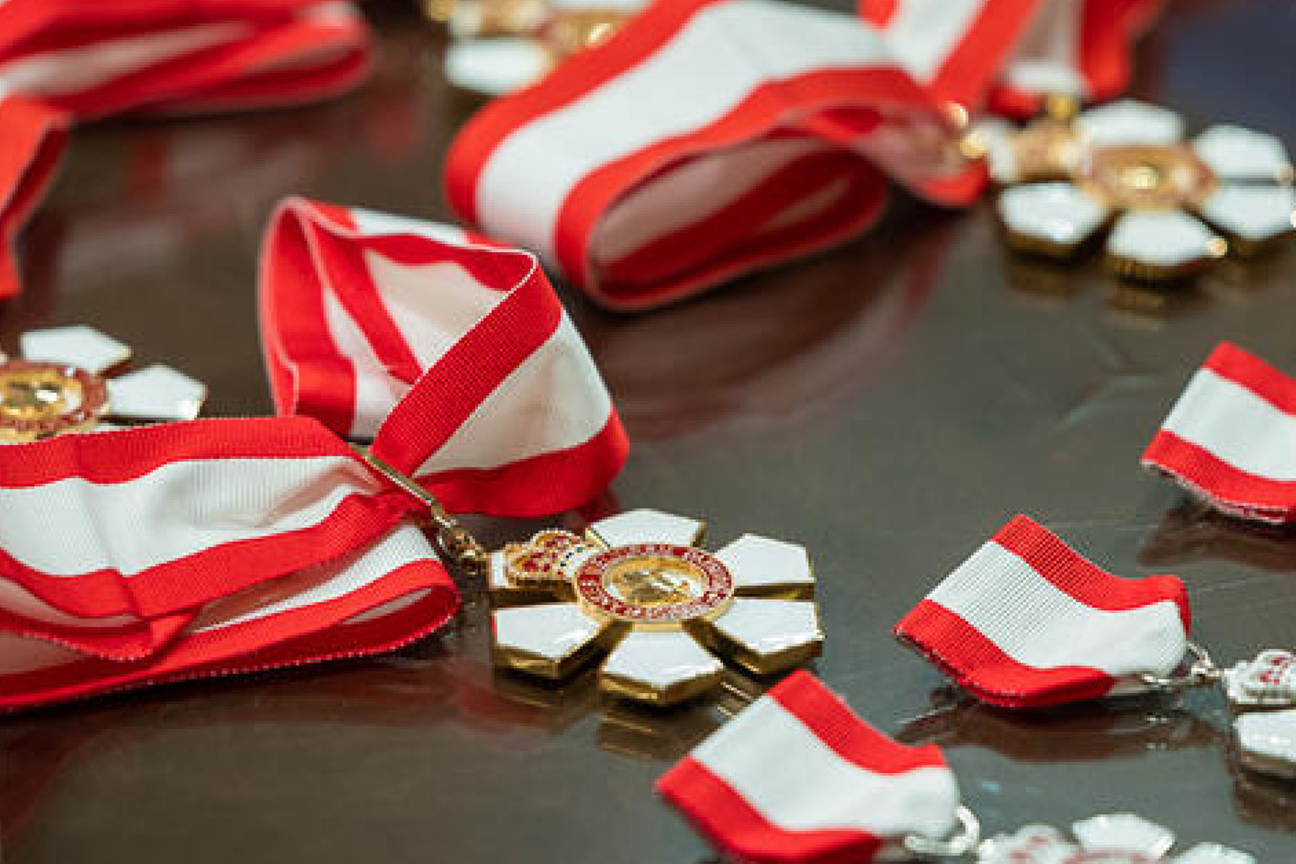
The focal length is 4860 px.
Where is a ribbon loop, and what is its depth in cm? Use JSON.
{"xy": [707, 145], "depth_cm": 75.0}
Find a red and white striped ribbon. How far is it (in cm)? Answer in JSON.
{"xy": [150, 547], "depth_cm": 66.3}
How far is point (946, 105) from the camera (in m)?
0.786
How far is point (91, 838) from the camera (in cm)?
62.6
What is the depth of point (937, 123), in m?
0.781
